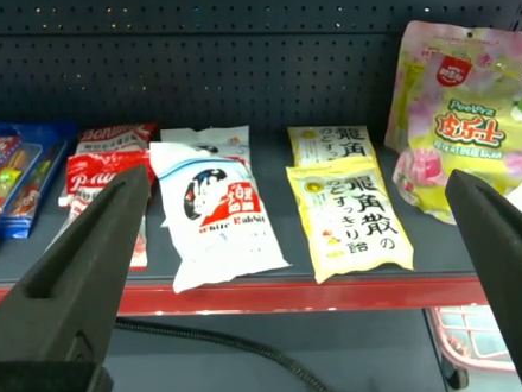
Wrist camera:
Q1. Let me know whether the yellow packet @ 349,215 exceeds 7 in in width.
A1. No

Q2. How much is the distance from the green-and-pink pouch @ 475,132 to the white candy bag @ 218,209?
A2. About 12.0 in

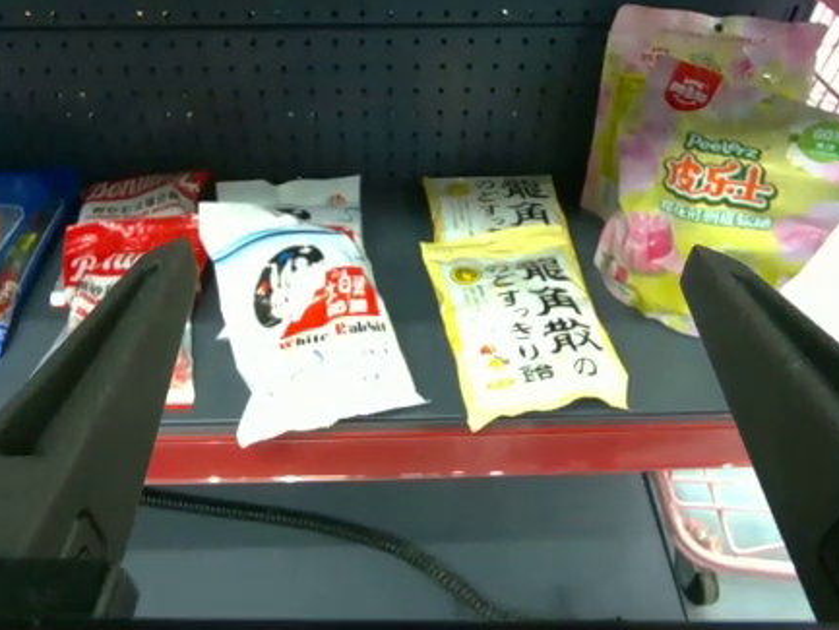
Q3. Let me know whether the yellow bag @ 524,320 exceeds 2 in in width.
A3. Yes

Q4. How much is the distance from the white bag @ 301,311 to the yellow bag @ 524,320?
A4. About 6.6 in

